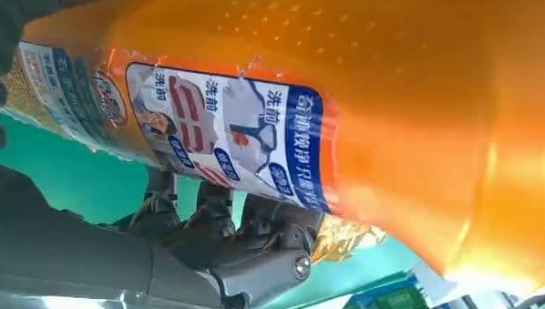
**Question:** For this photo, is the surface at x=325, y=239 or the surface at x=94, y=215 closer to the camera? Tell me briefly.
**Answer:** It looks like the surface at x=94, y=215 is nearer.

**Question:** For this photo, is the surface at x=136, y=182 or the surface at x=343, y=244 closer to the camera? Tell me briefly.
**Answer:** It looks like the surface at x=136, y=182 is nearer.

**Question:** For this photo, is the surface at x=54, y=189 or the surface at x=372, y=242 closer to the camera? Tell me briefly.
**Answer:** It looks like the surface at x=54, y=189 is nearer.

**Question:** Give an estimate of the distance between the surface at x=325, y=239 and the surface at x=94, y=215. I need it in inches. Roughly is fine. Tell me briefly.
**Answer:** Roughly 14 inches in a straight line.

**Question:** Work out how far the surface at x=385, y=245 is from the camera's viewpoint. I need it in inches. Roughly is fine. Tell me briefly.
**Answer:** It's about 29 inches away.

